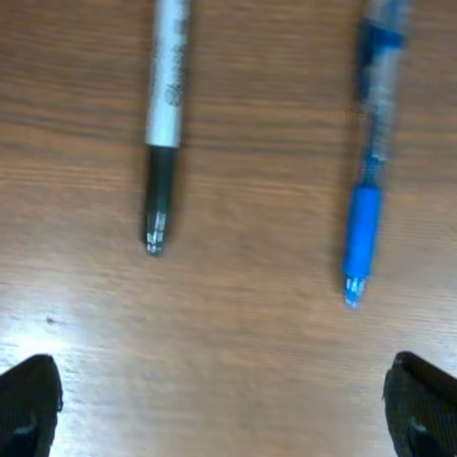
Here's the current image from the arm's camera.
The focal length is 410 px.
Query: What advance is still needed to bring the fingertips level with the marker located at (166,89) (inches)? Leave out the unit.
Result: 4.3
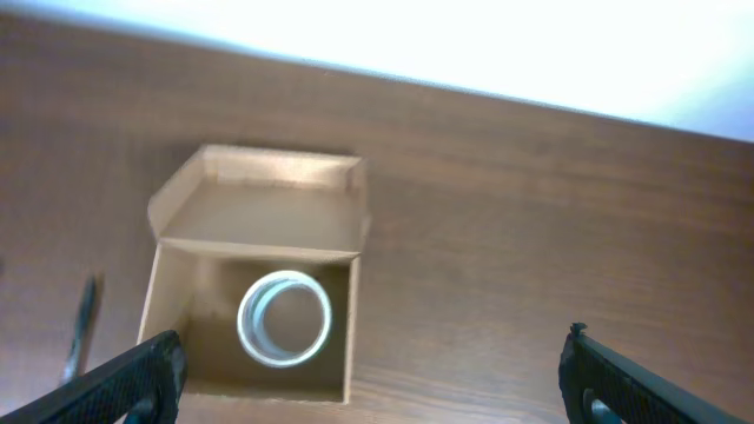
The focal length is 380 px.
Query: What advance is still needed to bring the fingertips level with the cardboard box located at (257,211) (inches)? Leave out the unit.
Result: 11.8
